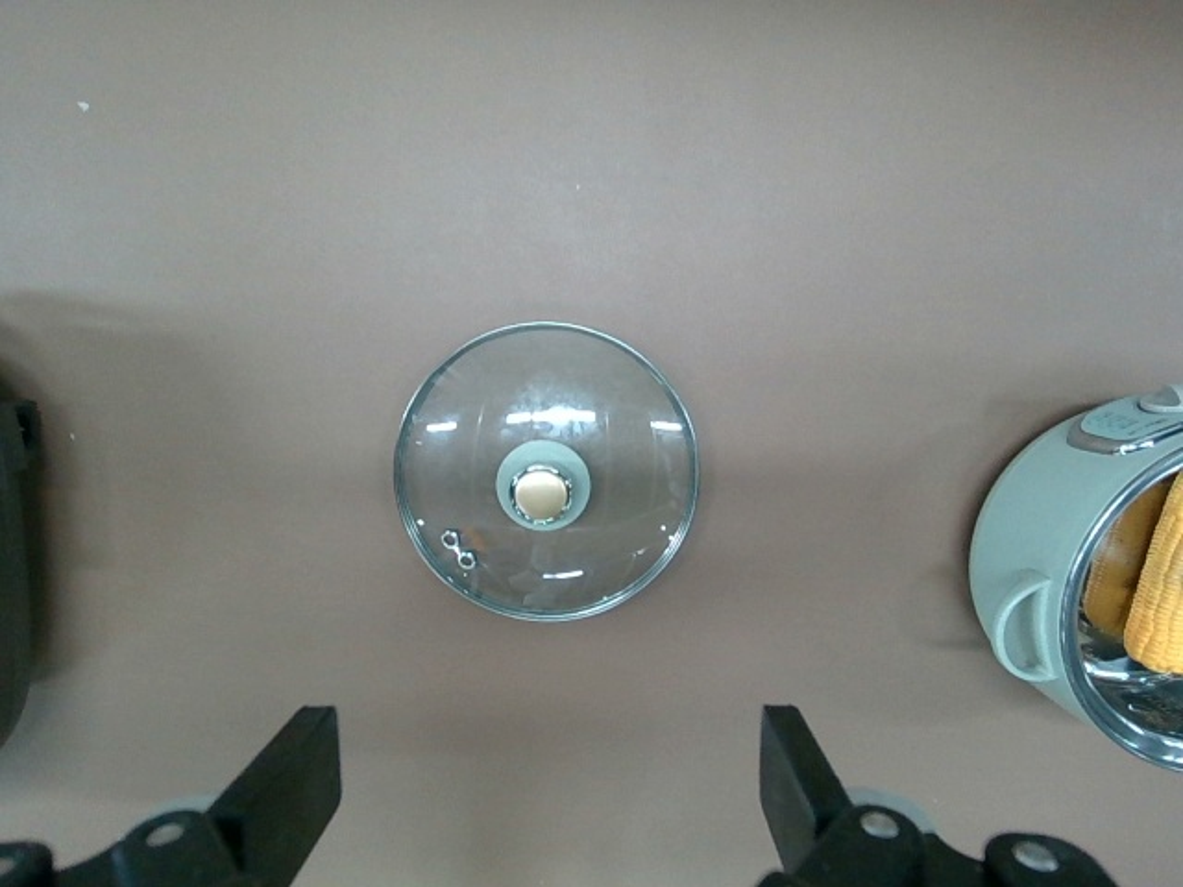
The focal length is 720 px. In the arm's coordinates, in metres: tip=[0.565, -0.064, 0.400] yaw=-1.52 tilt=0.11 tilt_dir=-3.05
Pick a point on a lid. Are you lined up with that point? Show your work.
Lid: pixel (548, 472)
Where the gripper would land: (581, 428)
Offset right in the picture ~ -0.024 m
Offset up in the picture ~ -0.027 m
Picture right, in the arm's axes = (cos(yaw), sin(yaw)) = (cos(-1.52), sin(-1.52)) = (0.051, -0.999)
Picture up, in the arm's axes = (-sin(yaw), cos(yaw)) = (0.999, 0.051)
Move = offset right * picture right + offset up * picture up = -0.024 * (0.051, -0.999) + (-0.027) * (0.999, 0.051) = (-0.028, 0.023) m
Goal = tip + move = (0.565, -0.064) + (-0.028, 0.023) = (0.537, -0.041) m
Length of the move = sqrt((-0.028)**2 + 0.023**2) = 0.036 m
Lined up (within 0.02 m)? 0.036 >= 0.02, so no
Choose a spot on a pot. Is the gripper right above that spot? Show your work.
Pot: pixel (1036, 583)
Where the gripper would land: (581, 428)
Offset right in the picture ~ 0.299 m
Offset up in the picture ~ -0.091 m
Picture right, in the arm's axes = (cos(yaw), sin(yaw)) = (cos(-1.52), sin(-1.52)) = (0.051, -0.999)
Picture up, in the arm's axes = (-sin(yaw), cos(yaw)) = (0.999, 0.051)
Move = offset right * picture right + offset up * picture up = 0.299 * (0.051, -0.999) + (-0.091) * (0.999, 0.051) = (-0.076, -0.303) m
Goal = tip + move = (0.565, -0.064) + (-0.076, -0.303) = (0.489, -0.367) m
Length of the move = sqrt((-0.076)**2 + (-0.303)**2) = 0.312 m
Lined up (within 0.02 m)? 0.312 >= 0.02, so no
